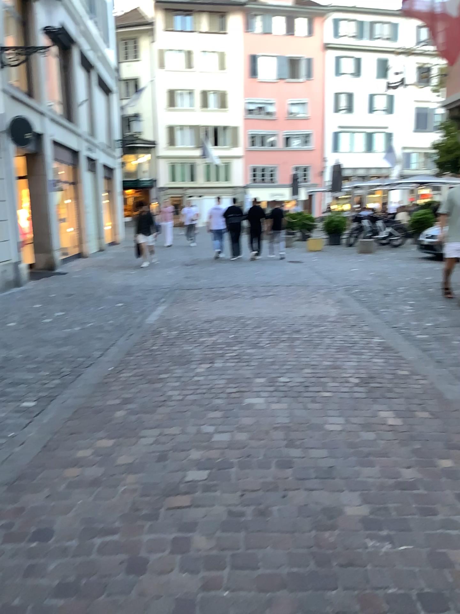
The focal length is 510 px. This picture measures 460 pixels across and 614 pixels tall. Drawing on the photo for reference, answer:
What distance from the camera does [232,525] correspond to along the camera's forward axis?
6.84ft

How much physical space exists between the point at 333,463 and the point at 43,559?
139 centimetres

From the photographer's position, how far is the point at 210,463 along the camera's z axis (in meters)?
2.62

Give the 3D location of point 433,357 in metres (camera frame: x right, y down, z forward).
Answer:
(1.76, 0.49, 4.40)

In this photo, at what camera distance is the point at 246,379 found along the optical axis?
12.8 feet

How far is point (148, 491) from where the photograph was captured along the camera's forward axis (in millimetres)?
2367

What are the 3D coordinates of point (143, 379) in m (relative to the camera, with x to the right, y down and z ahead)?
(-0.68, 0.62, 4.04)

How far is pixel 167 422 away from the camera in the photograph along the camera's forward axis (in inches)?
125

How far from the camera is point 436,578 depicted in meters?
1.77

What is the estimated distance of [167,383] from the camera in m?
3.89

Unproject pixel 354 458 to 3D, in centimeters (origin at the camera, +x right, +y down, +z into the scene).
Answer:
(64, 81, 262)

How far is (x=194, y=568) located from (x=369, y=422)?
5.18 ft

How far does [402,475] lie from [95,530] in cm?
143

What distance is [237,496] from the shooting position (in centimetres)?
230

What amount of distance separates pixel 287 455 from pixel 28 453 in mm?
1452

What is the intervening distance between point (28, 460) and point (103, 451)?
1.31 feet

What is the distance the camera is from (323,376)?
3.92 m
